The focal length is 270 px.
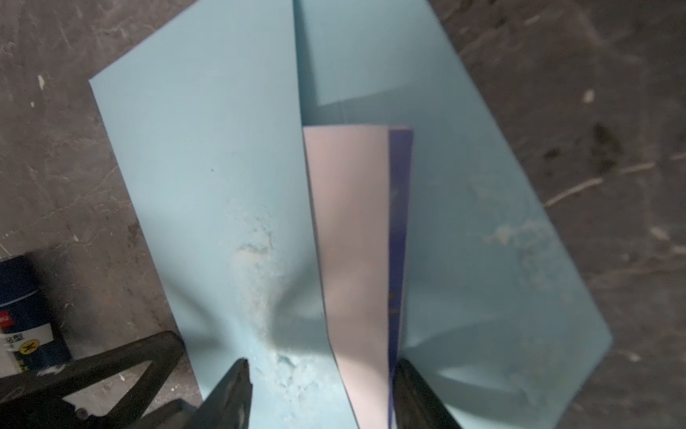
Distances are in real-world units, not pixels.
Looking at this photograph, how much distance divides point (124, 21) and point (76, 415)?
0.17m

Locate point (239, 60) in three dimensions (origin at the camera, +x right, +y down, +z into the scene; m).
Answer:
(-0.034, -0.047, 0.086)

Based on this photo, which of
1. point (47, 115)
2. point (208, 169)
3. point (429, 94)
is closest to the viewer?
point (429, 94)

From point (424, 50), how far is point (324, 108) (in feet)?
0.10

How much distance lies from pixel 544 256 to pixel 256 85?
0.316 ft

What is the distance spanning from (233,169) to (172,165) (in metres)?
0.03

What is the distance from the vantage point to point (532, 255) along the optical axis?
0.07 m

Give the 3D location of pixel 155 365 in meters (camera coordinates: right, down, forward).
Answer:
(-0.098, 0.073, 0.129)

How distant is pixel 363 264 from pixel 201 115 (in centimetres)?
7.7

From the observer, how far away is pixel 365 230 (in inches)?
3.21

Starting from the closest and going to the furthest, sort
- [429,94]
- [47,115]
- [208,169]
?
1. [429,94]
2. [208,169]
3. [47,115]

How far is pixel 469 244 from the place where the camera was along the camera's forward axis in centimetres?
7.9

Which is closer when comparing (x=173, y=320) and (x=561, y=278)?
(x=561, y=278)

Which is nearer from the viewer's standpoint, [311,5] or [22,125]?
[311,5]

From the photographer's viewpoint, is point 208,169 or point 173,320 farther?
point 173,320

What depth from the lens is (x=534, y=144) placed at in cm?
6.9

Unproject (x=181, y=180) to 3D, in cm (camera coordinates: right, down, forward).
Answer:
(-6.7, -1.3, 10.6)

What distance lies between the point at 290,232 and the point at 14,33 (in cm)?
16.8

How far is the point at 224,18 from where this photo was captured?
0.08m

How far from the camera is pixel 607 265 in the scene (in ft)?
0.23

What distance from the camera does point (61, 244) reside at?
0.15 meters

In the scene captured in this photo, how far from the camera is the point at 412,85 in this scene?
0.07 m

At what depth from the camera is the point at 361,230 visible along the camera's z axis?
0.269 ft
